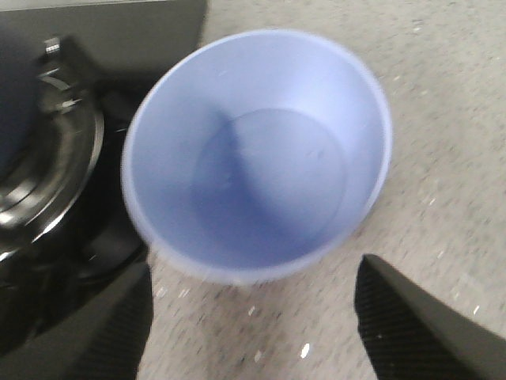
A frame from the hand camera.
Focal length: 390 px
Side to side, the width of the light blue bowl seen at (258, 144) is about 15.2 cm.
